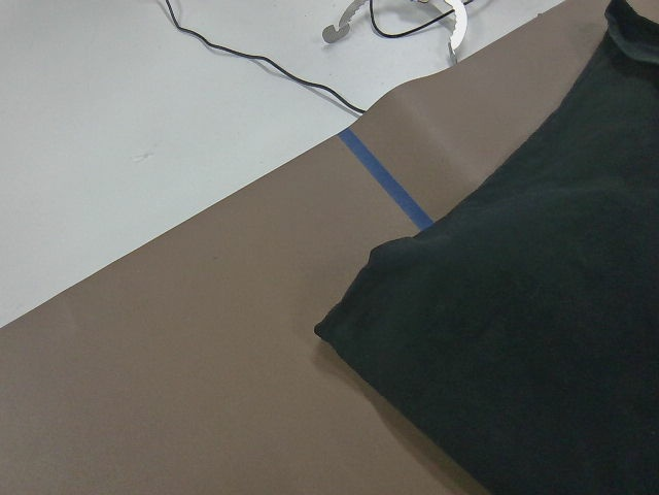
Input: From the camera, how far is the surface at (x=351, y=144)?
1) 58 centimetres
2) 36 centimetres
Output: 2
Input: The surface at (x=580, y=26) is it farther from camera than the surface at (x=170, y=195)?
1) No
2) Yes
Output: 1
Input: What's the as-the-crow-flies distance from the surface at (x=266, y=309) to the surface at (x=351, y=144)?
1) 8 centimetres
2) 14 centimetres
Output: 2
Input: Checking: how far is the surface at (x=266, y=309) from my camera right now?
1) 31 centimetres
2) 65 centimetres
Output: 1
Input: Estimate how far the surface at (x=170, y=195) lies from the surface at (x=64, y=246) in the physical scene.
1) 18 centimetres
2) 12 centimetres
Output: 2
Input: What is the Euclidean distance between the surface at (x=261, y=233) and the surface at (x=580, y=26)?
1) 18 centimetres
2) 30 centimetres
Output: 2
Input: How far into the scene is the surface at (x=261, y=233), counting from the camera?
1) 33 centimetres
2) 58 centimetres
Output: 1
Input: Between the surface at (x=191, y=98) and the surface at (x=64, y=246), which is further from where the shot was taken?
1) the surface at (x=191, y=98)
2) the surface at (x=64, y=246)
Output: 1
